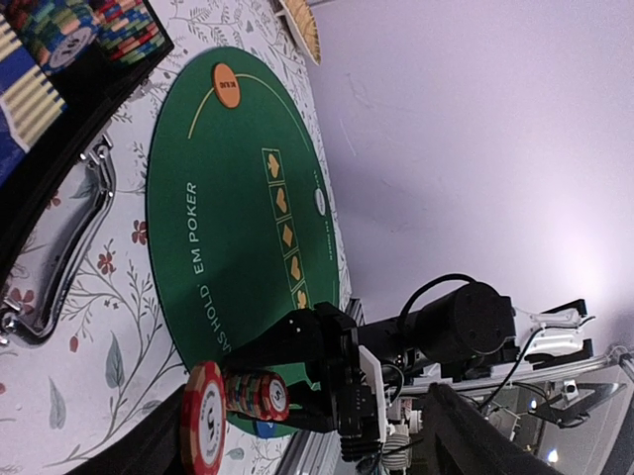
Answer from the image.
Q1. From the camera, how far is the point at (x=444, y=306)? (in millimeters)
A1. Approximately 236 millimeters

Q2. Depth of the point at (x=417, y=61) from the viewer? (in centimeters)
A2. Approximately 64.8 centimeters

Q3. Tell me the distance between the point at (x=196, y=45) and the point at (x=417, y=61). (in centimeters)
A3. Approximately 53.7 centimeters

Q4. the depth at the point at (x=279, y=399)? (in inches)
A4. Approximately 9.4 inches

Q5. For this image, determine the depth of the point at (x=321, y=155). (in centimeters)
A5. Approximately 66.3 centimeters

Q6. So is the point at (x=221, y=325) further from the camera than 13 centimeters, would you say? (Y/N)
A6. Y

